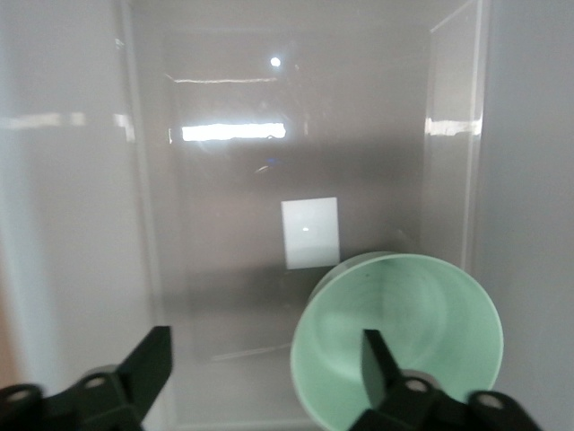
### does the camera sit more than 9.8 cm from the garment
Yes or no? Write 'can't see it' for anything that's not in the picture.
can't see it

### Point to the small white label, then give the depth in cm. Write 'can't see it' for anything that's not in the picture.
[311, 232], 23.1 cm

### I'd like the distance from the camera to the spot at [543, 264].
~23.8 cm

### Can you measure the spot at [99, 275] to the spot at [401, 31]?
~24.7 cm

